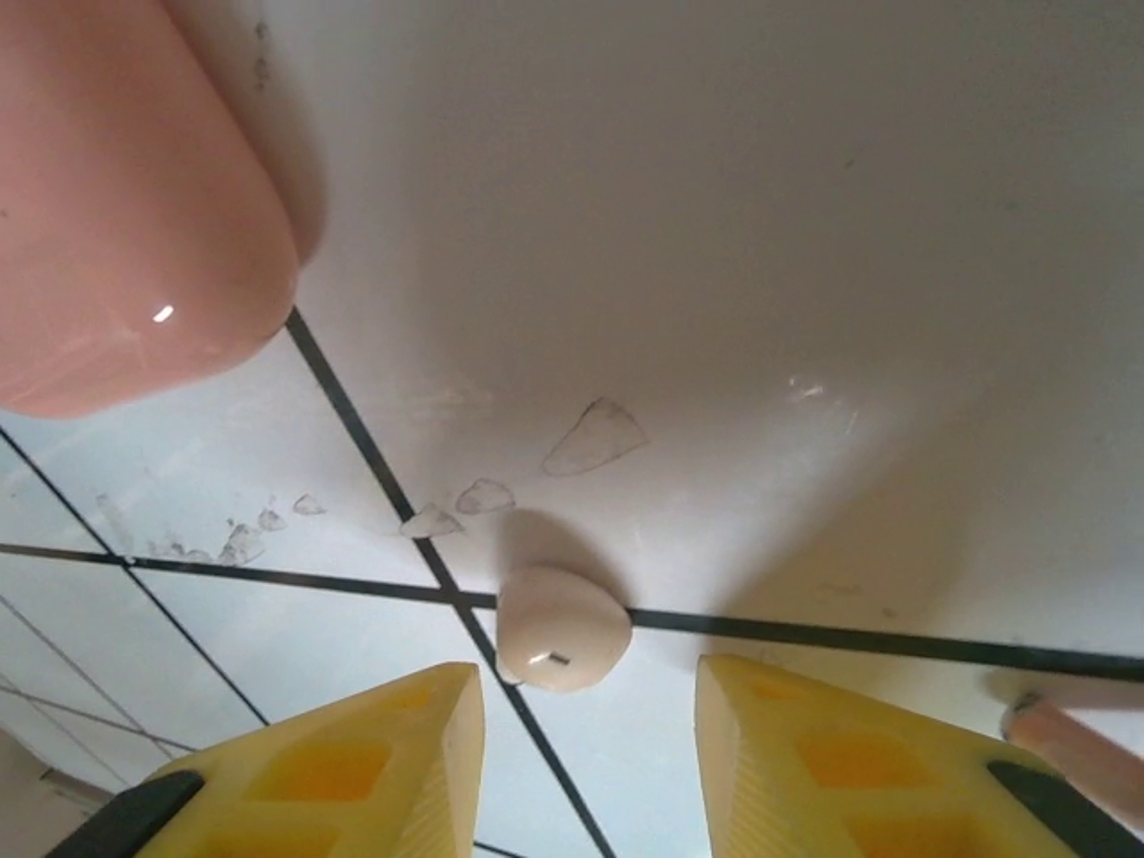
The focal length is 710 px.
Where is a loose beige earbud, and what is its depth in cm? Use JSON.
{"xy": [560, 630], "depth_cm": 9.1}
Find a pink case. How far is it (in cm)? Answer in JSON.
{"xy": [126, 215], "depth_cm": 6.2}
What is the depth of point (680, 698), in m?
0.104
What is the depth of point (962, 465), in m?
0.063
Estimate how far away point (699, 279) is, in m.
0.062
